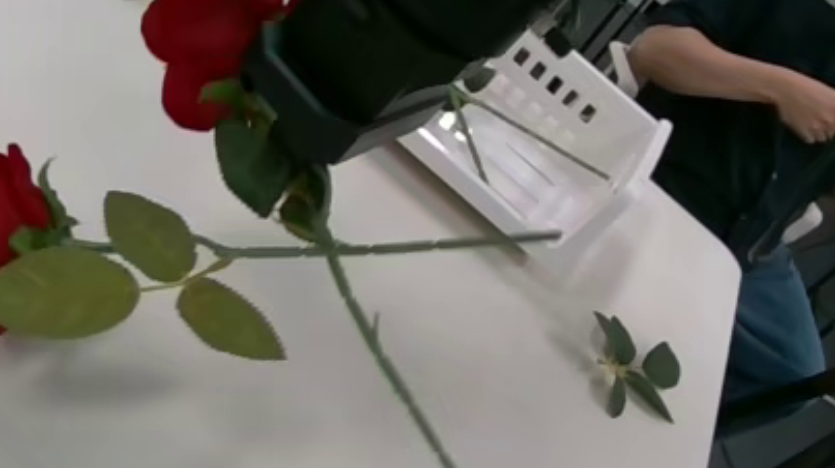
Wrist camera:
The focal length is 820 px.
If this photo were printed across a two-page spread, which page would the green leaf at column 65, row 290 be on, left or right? Left.
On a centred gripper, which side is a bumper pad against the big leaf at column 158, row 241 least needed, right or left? Right.
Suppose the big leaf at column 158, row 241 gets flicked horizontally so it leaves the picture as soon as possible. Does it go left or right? Left.
